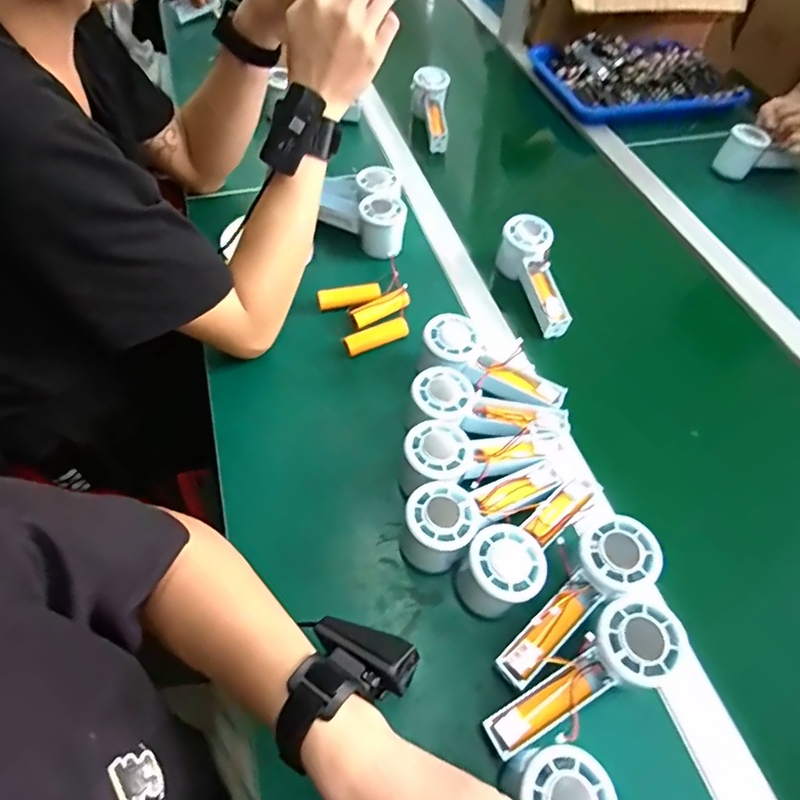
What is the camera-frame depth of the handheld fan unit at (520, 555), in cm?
44.1
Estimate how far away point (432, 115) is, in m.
0.830
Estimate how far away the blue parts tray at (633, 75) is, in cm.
95.5
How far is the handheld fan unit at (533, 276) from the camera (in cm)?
63.2
